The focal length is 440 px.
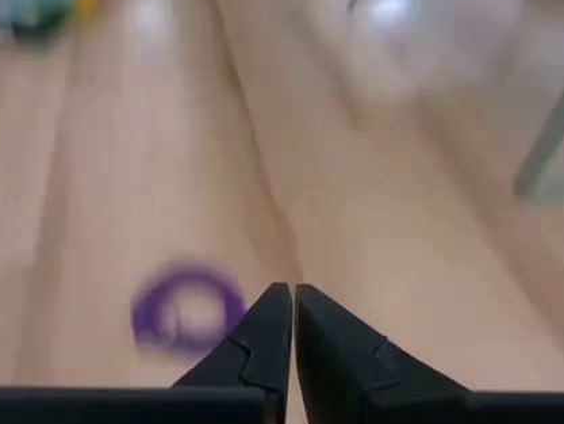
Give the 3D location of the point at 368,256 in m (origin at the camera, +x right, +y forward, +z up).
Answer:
(0.047, 0.241, -0.025)

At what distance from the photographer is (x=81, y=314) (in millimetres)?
208

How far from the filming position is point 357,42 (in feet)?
1.325

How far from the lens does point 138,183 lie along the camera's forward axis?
0.893 feet

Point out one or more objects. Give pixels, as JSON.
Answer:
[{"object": "purple rubber band", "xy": [187, 305]}]

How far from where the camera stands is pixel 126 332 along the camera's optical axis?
0.203 m

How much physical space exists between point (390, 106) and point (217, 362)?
0.306 meters

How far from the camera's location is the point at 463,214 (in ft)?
0.873

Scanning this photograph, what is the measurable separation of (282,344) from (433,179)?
0.238 metres

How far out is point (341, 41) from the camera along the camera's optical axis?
405mm

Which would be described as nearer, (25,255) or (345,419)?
(345,419)

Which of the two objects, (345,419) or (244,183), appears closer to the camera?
(345,419)

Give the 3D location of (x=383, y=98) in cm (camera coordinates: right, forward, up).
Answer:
(7.8, 34.6, 8.8)

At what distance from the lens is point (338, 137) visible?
1.019ft

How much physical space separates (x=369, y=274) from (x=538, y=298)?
85mm

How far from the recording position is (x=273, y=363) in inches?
2.56

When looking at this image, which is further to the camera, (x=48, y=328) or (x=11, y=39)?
(x=11, y=39)

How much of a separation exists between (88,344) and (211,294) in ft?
0.205
